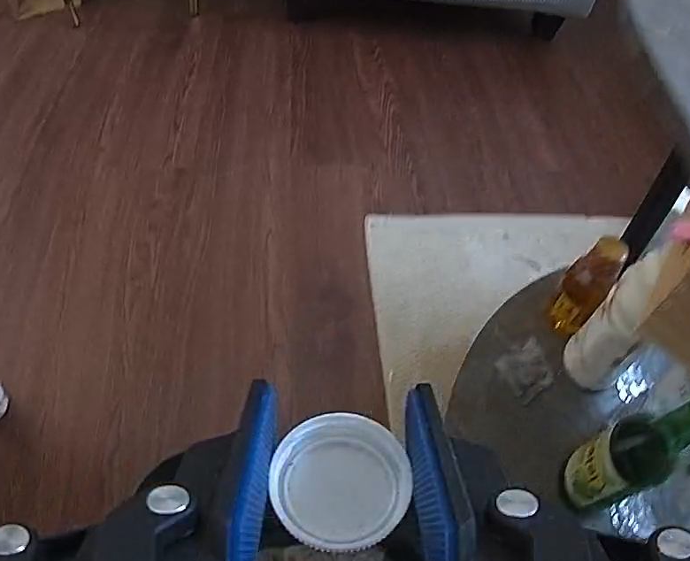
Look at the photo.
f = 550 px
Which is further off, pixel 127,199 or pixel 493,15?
pixel 493,15

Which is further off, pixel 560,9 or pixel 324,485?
pixel 560,9

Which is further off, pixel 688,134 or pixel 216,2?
pixel 216,2

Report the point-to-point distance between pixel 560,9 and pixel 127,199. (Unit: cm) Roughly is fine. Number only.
91

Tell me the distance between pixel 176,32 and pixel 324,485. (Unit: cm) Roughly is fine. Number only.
113

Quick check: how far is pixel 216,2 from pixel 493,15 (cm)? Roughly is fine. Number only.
65

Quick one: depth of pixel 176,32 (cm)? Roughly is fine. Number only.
102

